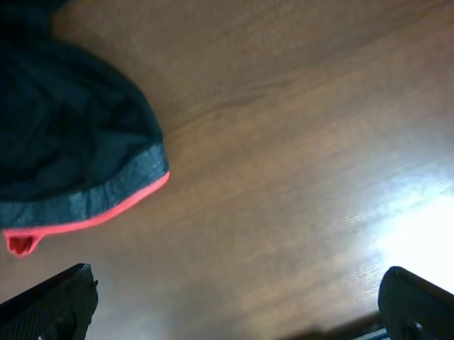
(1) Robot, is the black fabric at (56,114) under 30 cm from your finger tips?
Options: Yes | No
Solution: No
